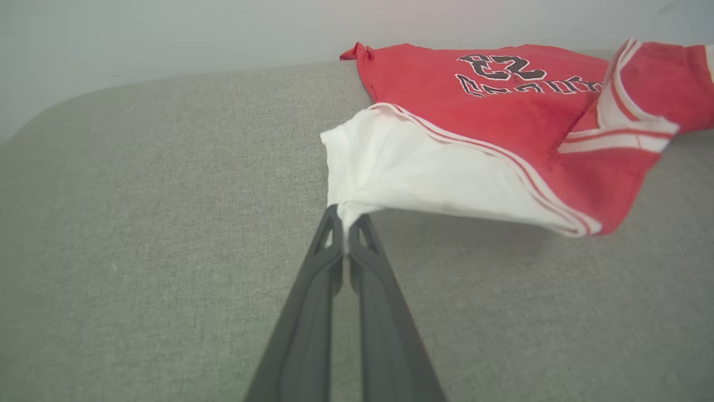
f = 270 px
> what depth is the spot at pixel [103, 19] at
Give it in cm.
about 39.6 cm
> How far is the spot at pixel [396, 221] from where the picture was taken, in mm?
about 191 mm
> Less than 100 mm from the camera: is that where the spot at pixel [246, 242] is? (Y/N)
N
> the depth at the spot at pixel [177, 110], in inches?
about 11.0 in
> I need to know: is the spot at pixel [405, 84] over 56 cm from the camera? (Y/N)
N
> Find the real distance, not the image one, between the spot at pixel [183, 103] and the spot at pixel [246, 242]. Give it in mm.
about 201 mm
